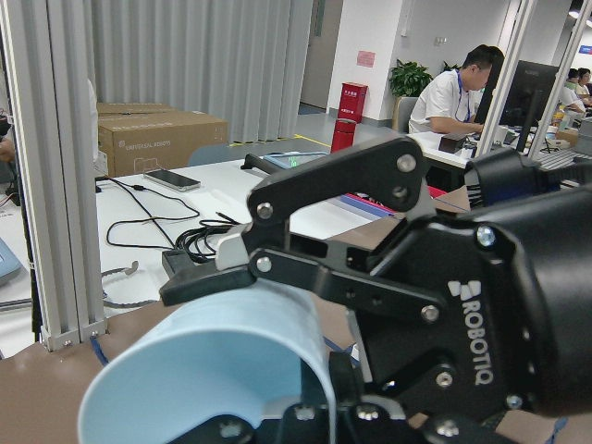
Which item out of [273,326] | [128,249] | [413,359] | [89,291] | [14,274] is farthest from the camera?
[128,249]

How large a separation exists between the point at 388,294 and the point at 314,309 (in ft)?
0.139

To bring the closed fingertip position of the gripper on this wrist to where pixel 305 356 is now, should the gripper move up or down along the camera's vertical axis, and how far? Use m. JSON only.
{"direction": "up", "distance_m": 0.019}

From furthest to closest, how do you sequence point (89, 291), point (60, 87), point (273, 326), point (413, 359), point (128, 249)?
point (128, 249) > point (89, 291) > point (60, 87) > point (413, 359) > point (273, 326)

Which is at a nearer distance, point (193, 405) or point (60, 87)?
point (193, 405)

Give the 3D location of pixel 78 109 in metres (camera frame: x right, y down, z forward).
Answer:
(-0.212, -0.110, 0.413)

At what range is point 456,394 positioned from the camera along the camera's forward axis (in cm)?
15.0

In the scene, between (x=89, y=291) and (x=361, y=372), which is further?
(x=89, y=291)

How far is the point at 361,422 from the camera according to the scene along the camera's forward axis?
0.110 meters

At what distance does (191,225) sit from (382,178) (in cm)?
92.3

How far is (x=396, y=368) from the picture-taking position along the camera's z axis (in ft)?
0.500

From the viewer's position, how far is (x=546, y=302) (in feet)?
0.403

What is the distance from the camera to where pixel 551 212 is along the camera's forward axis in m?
0.135

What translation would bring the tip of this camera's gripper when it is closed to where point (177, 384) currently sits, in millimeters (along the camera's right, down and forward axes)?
(-59, 4, 4)

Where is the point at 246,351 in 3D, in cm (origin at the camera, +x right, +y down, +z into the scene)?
(-2.2, 5.4, 18.4)

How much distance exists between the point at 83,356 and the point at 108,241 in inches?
17.55

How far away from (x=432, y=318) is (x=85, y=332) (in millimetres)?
483

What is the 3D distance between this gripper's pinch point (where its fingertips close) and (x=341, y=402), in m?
0.036

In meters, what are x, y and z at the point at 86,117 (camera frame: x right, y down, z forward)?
(-0.208, -0.105, 0.421)

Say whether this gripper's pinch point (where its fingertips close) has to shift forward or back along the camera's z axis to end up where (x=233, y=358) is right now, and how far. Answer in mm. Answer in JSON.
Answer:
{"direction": "forward", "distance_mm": 20}

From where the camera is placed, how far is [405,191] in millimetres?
139

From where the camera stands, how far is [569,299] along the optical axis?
121 mm

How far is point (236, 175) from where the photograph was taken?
1.383 meters

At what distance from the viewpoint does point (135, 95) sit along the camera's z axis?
3.488 meters

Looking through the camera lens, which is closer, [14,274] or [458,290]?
[458,290]

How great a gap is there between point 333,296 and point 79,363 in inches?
17.81

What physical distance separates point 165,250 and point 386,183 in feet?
2.702
